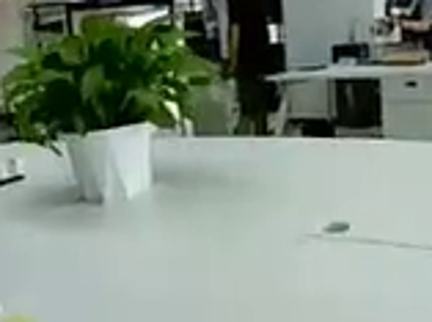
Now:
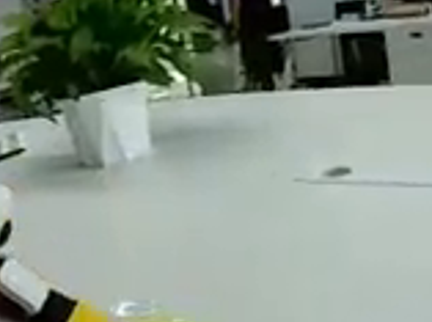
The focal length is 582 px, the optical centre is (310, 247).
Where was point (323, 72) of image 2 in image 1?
[316, 115]
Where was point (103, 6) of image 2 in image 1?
[115, 46]
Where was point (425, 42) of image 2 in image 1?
[419, 92]
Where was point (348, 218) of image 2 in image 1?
[345, 276]
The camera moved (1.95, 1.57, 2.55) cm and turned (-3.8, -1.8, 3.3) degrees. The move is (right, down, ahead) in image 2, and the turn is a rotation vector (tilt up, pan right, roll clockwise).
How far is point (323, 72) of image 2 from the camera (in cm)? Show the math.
Match in image 1: (316, 115)
Lens distortion: too large to triangulate
Depth ≈ 450.4 cm
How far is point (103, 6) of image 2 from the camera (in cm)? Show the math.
Match in image 1: (115, 46)
Lens distortion: too large to triangulate
Depth ≈ 83.4 cm
